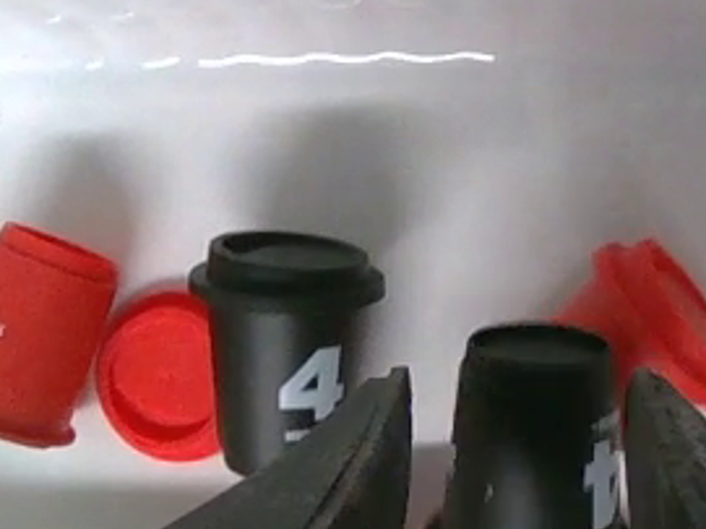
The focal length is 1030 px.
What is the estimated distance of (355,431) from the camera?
12.0cm

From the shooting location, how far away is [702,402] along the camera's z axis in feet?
0.563

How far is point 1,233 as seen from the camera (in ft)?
0.700

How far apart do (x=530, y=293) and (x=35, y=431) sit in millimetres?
100

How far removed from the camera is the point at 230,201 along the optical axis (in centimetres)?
22.1

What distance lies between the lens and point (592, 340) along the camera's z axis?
151mm

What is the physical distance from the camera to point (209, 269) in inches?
7.62

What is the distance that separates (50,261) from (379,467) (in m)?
0.110

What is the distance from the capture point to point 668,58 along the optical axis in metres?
0.191

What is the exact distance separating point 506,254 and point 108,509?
10.5cm

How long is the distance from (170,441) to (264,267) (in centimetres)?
5.3

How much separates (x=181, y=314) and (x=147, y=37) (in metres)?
0.056

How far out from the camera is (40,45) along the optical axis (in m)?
0.224

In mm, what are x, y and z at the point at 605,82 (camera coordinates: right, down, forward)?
(50, -36, 197)

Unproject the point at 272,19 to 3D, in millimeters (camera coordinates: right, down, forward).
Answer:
(-15, -46, 200)

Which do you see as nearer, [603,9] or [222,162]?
[603,9]

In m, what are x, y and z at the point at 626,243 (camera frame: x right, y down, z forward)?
(0.054, -0.004, 0.199)

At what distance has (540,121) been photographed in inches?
7.95

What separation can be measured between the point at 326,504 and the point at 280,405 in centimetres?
9.5
